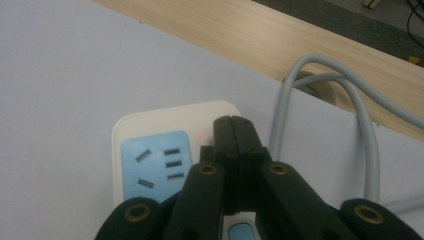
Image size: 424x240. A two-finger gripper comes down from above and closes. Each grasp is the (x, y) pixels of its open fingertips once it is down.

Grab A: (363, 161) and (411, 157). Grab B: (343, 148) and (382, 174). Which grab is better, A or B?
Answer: B

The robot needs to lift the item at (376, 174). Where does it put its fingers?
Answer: [[343, 140], [384, 156]]

